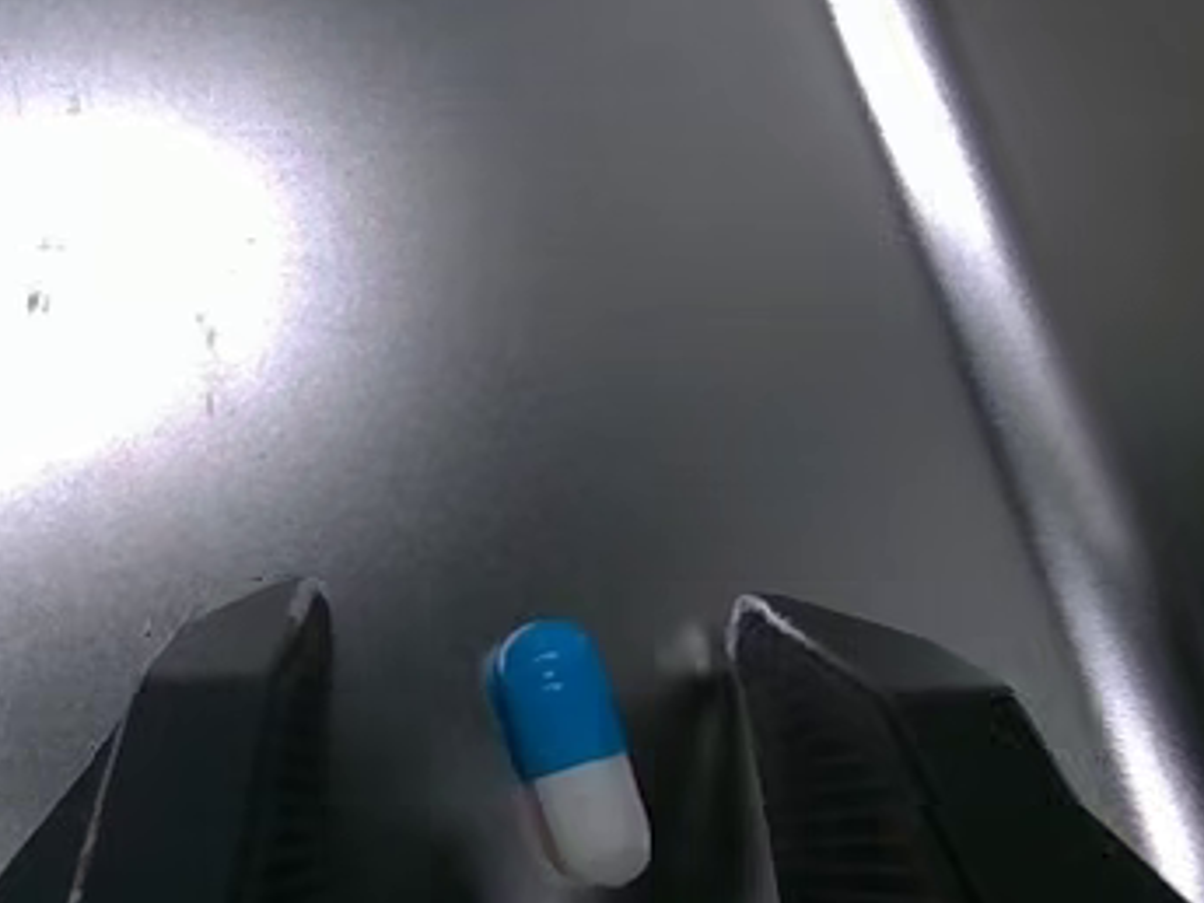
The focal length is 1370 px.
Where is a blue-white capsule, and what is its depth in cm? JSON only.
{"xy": [551, 698], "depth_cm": 10.2}
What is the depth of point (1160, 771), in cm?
10.5
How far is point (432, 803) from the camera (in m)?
0.101
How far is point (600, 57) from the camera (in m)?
0.117
